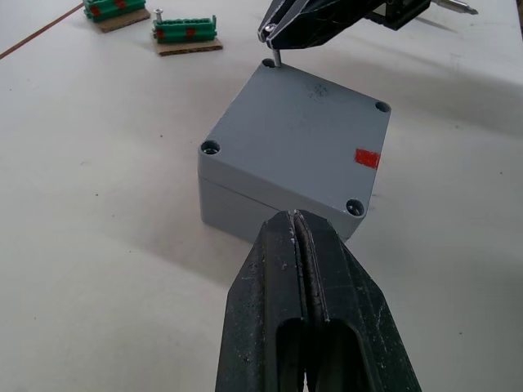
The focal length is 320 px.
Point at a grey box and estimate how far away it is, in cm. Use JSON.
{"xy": [297, 143], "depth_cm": 13.9}
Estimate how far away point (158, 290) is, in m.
0.15
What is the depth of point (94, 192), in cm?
17.5
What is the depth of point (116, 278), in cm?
15.3
